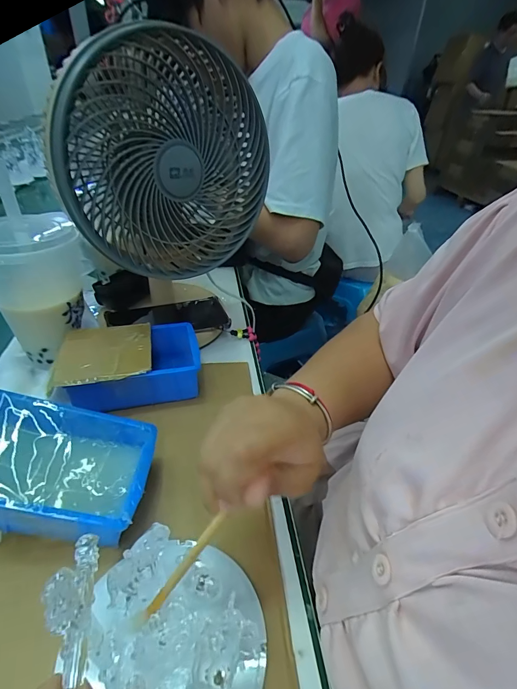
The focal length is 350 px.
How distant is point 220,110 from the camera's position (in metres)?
0.347

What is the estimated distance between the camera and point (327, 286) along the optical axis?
3.129 feet

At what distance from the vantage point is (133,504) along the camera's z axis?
26.7 cm

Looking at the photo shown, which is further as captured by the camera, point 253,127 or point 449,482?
point 253,127

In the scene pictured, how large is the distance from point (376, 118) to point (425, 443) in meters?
1.152

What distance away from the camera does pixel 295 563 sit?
0.284 metres

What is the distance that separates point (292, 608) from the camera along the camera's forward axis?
0.262m

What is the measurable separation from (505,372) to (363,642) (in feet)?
0.549

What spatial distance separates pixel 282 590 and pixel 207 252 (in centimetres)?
34.2

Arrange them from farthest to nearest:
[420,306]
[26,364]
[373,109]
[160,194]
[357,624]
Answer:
[373,109]
[26,364]
[160,194]
[420,306]
[357,624]

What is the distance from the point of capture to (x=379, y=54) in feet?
3.652

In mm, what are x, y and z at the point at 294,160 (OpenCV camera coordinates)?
(59, -298, 574)

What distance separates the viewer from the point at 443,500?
0.595 feet

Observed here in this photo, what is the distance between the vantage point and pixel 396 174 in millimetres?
1155

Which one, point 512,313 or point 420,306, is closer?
point 512,313

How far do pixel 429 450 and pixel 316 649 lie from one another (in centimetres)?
16.7

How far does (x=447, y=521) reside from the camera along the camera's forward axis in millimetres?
176

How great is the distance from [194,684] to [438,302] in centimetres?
30.4

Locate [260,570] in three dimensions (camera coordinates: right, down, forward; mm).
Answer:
(1, 176, 277)

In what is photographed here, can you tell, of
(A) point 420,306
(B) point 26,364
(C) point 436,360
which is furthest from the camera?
(B) point 26,364

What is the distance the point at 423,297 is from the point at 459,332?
0.219 ft

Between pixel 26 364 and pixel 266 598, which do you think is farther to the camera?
pixel 26 364

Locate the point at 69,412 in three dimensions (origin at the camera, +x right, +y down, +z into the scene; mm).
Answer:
(-167, 60, 314)
